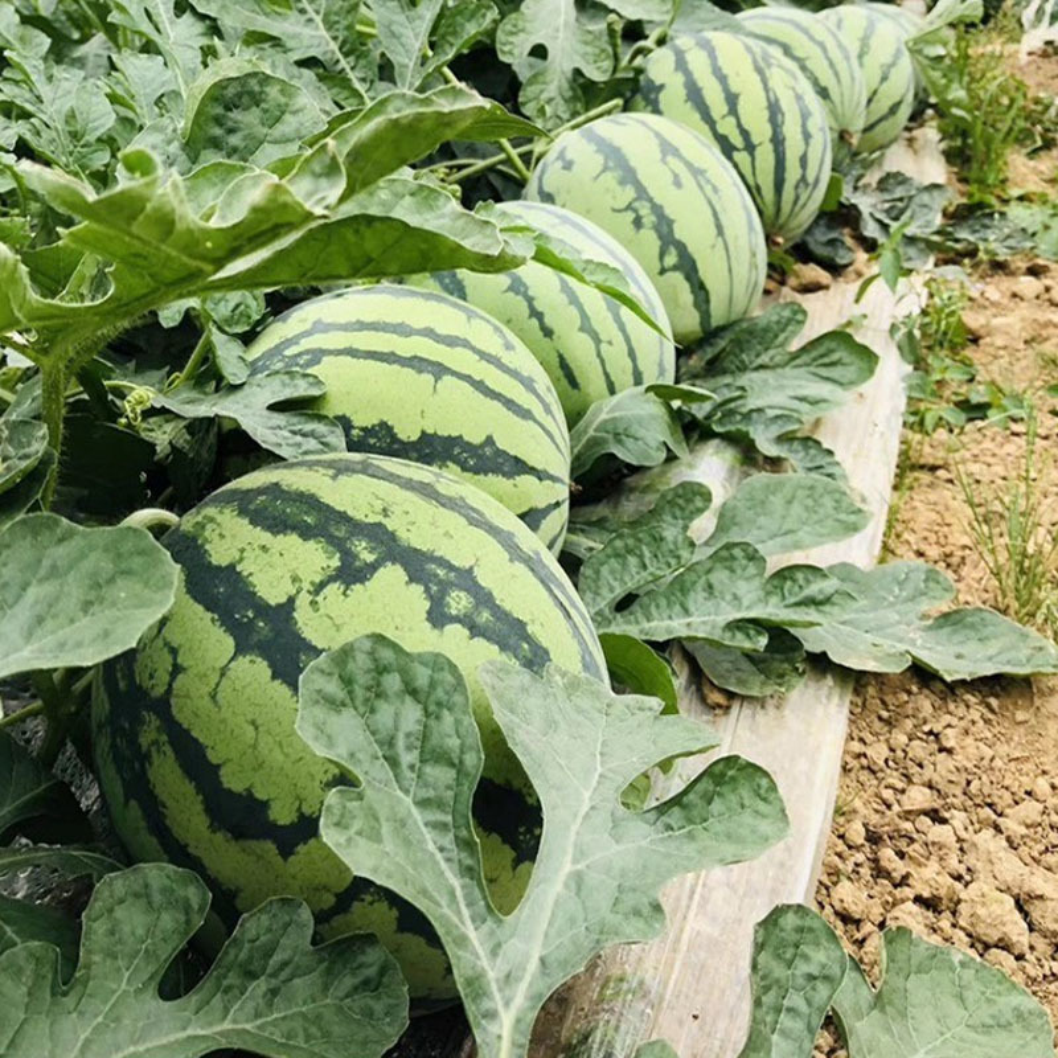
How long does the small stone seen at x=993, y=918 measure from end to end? roughly 4.9 centimetres
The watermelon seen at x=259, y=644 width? roughly 22.0 centimetres
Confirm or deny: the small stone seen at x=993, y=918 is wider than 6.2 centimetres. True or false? false
